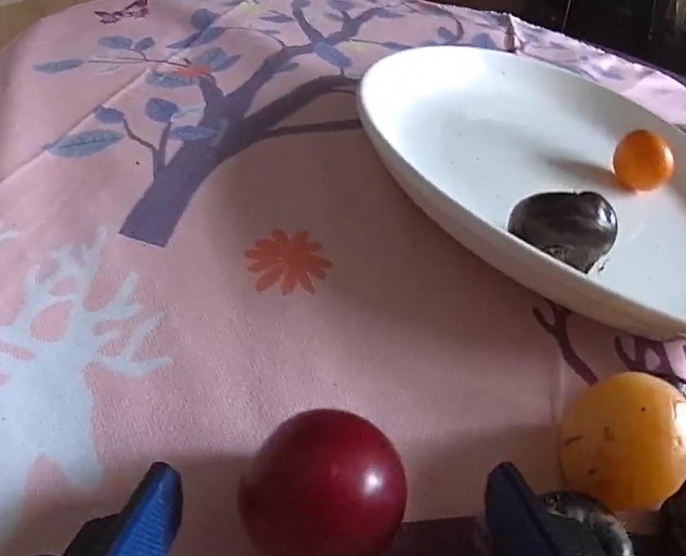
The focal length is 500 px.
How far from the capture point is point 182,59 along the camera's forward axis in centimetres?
32.9

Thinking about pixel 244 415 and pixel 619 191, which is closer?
pixel 244 415

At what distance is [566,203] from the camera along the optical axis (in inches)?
6.62

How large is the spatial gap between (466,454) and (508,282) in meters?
0.080

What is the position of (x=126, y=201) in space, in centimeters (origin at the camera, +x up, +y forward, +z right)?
(3.6, 20.6, -9.5)

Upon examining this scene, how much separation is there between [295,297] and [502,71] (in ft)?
0.790

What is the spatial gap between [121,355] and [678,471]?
0.174 meters

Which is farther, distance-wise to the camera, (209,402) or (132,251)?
(132,251)

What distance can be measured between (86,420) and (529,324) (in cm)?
15.8

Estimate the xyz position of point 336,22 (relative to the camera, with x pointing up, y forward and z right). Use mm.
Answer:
(232, 409, -4)

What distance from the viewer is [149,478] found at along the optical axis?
0.097 metres

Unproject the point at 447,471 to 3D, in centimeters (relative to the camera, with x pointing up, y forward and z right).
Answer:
(-5.6, 13.6, 3.1)

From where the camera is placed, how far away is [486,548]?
120 mm

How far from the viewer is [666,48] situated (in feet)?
6.227

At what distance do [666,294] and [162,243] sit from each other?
0.728 feet

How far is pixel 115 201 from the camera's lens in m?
0.204

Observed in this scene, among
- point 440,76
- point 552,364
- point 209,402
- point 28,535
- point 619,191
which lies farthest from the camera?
point 440,76

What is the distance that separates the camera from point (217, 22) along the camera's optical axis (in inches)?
15.08

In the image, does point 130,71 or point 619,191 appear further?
point 130,71

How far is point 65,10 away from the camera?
44.3cm

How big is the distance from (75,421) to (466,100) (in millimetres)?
272

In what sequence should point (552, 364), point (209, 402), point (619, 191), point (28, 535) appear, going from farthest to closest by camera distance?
point (619, 191) > point (552, 364) > point (209, 402) > point (28, 535)

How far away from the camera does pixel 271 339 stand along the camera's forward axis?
16.3 cm
